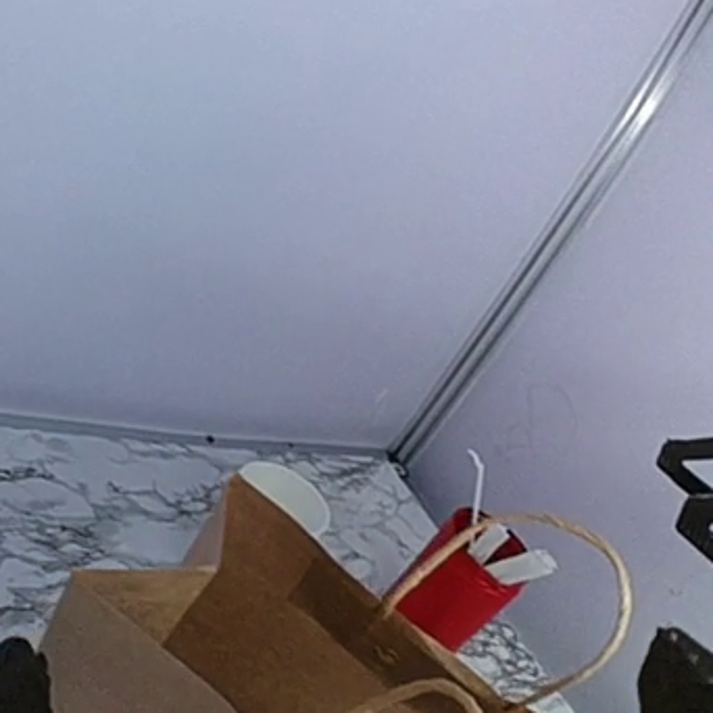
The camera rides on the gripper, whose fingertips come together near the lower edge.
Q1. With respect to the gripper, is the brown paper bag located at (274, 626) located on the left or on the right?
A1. left

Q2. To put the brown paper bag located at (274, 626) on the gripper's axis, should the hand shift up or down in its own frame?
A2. down

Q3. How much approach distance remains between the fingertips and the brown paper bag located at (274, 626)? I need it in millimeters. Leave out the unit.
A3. 154

